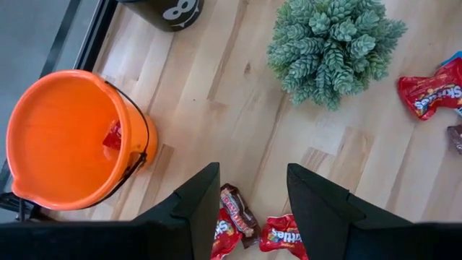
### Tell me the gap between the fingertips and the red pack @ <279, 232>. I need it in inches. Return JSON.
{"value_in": 10.3}

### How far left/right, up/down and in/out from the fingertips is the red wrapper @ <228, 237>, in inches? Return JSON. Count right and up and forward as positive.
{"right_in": -0.7, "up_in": -8.1, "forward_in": 6.8}

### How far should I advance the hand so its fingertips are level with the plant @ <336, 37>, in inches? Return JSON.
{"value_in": 6.2}

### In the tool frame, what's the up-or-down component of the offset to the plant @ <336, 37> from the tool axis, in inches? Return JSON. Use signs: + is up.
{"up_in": 2.6}

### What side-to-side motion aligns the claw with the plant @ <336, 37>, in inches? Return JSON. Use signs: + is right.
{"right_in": 3.7}

